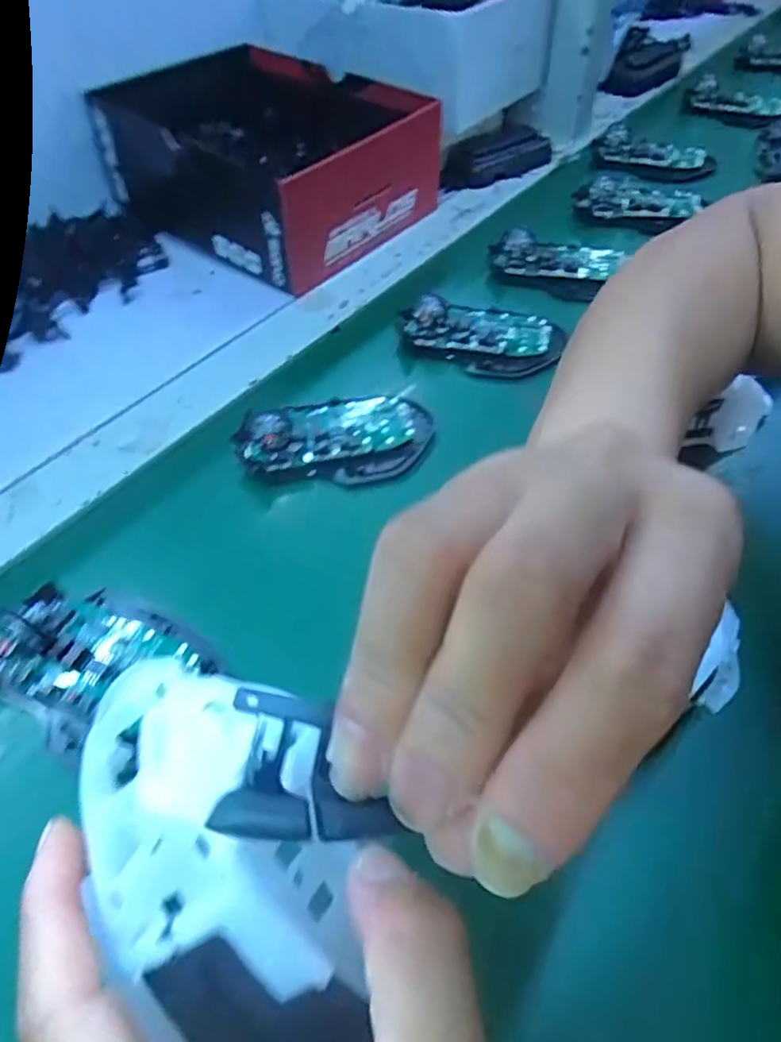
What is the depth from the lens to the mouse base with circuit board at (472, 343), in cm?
43.9
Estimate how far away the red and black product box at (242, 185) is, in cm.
56.7
